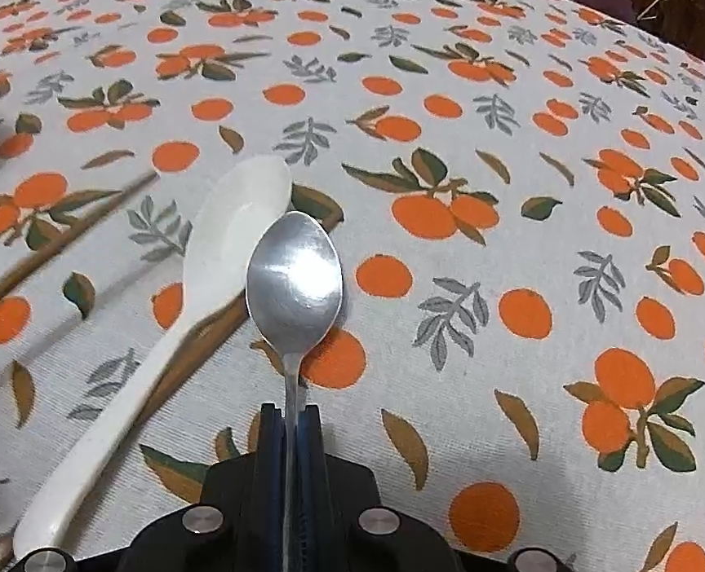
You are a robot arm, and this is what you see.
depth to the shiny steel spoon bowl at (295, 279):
15 cm
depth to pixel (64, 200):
19 cm
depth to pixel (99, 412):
13 cm
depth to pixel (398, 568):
7 cm
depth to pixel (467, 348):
16 cm
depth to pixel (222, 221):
17 cm
